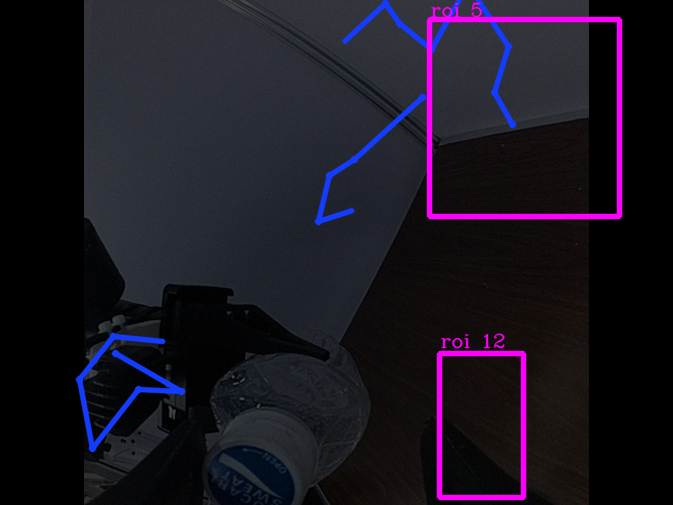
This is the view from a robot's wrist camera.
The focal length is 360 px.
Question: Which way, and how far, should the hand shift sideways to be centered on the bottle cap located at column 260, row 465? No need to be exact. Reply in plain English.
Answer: For the bottle cap located at column 260, row 465: 13 mm to the left.

